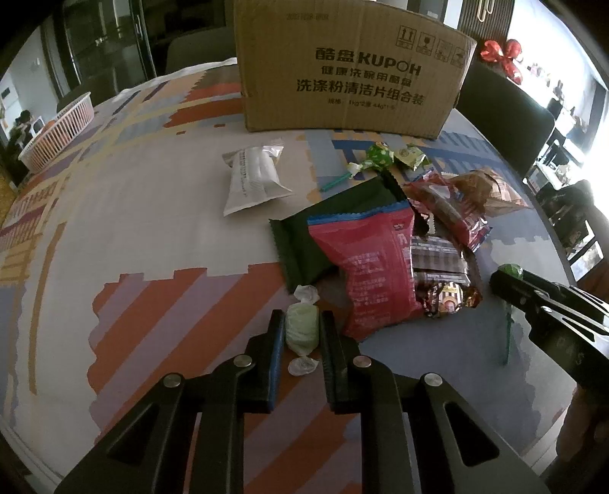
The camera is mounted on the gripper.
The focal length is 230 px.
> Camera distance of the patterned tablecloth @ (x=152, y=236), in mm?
153
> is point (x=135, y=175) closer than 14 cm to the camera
No.
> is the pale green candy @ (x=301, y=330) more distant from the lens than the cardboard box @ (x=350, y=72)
No.
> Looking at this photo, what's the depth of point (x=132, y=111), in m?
0.292
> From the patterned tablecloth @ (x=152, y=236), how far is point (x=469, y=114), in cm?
85.3
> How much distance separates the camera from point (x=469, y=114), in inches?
19.4
